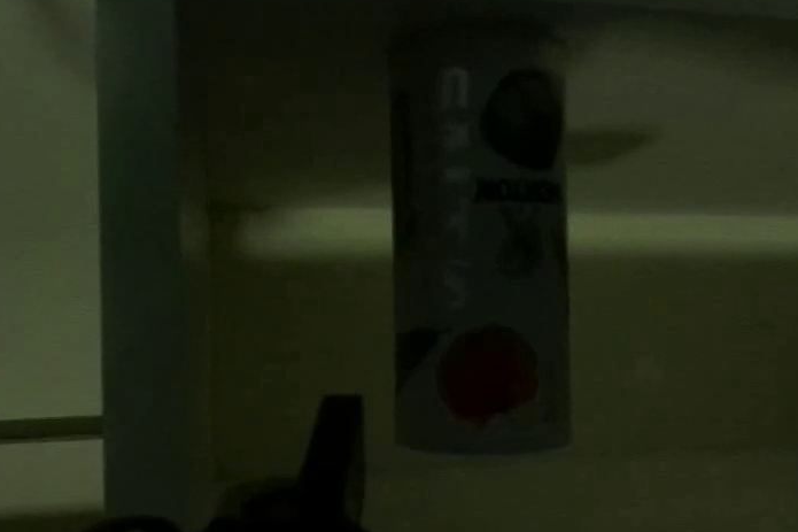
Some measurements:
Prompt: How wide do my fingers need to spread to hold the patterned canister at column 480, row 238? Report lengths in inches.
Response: Approximately 1.5 inches.

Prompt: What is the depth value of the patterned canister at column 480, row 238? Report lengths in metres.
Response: It's about 0.176 metres away.

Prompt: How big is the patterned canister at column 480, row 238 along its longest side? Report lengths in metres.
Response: It's 0.089 metres long.

